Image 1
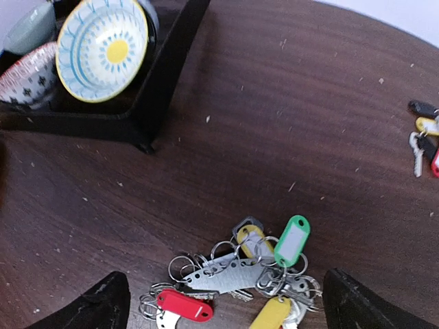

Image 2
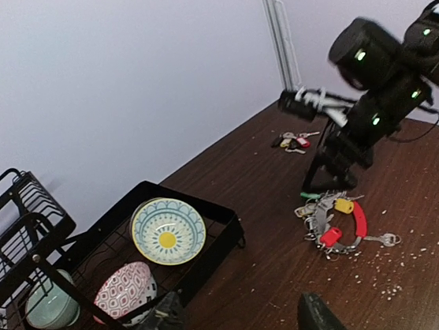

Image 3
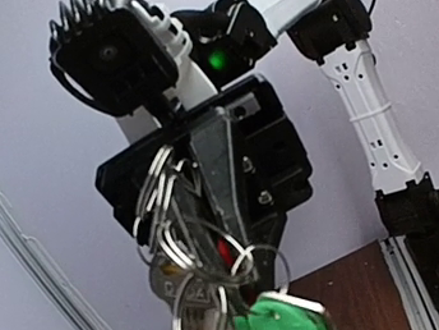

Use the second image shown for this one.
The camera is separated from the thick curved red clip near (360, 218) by 16 inches.
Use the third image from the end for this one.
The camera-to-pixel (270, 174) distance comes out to 8 inches.
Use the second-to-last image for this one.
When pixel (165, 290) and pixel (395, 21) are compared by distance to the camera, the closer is pixel (165, 290).
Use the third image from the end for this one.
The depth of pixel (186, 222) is 8 inches.
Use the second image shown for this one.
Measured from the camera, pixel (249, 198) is 21 inches away.
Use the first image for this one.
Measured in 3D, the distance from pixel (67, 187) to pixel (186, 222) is 6 inches.
